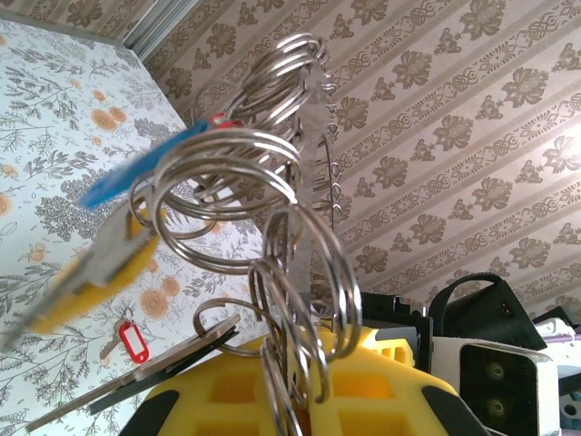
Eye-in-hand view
1. Depth to pixel (385, 166), please. Tell me briefly.
The camera is separated from pixel (385, 166) by 71.6 cm.
2. Where along the depth axis is pixel (438, 145), counting from the camera? Tell me briefly.
The estimated depth of pixel (438, 145) from the camera is 67.9 cm.
3. Checking: how far is pixel (102, 315) from my camera right now? Tell me briefly.
The estimated depth of pixel (102, 315) from the camera is 38.6 cm.
4. depth from camera for pixel (420, 331)
Tell me briefly.
Along the camera's viewing axis, pixel (420, 331) is 22.1 cm out.
5. Pixel (233, 362) is how far from the camera? Tell me briefly.
In this image, the depth of pixel (233, 362) is roughly 7.4 cm.
6. What distance separates pixel (121, 63) from pixel (102, 315)? Tell me briefly.
As the crow flies, pixel (121, 63) to pixel (102, 315) is 51.4 cm.
